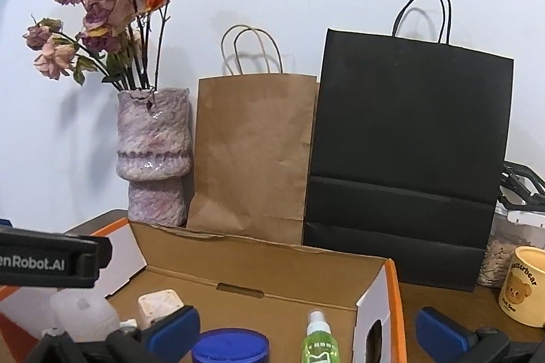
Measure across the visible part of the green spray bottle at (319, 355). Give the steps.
Real span ≈ 3.1 cm
Edge pixels: (301, 355), (339, 355)
Apparent span = 339 − 301 = 38 px
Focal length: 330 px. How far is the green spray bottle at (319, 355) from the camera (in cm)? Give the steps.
Depth = focal length × real span ÷ apparent span = 330 × 3.1 ÷ 38 = 26.9 cm
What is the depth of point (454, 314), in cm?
37.9
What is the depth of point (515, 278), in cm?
36.6
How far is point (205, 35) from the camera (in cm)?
50.4
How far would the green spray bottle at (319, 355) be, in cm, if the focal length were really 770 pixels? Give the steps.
Depth = focal length × real span ÷ apparent span = 770 × 3.1 ÷ 38 = 62.8 cm
